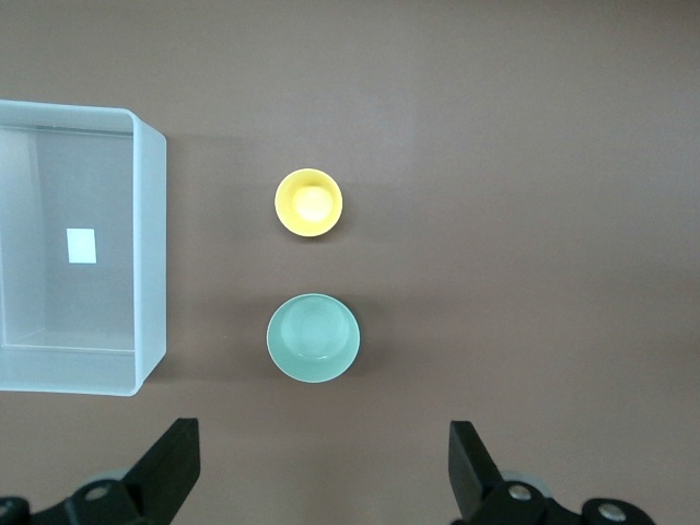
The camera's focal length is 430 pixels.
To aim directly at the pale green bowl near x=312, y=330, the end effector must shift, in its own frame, down.
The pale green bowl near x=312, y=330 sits 43.3 centimetres from the gripper's fingertips.
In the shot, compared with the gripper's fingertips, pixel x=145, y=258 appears higher.
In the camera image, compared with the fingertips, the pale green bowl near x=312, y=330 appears higher.
